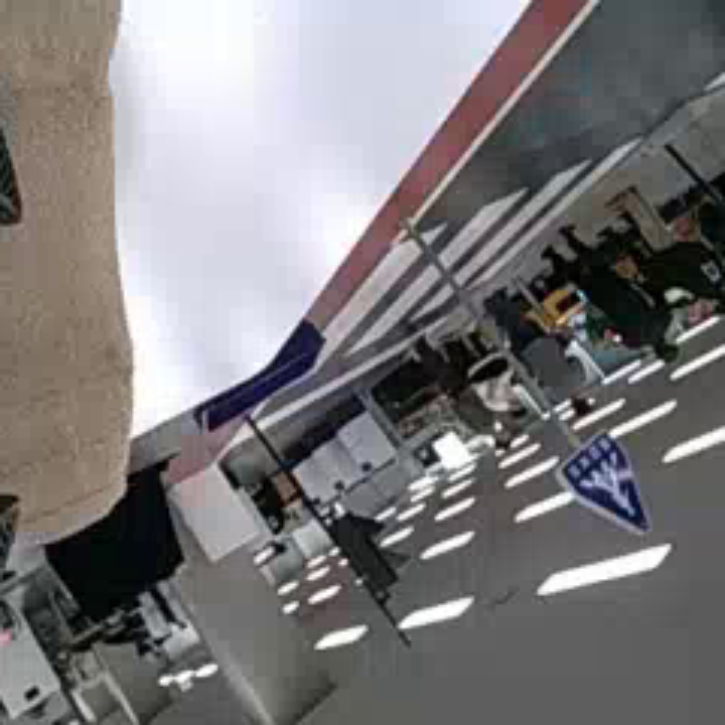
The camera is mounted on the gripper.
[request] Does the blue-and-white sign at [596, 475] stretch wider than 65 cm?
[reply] nope
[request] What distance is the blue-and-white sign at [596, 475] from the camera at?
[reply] 3201 mm
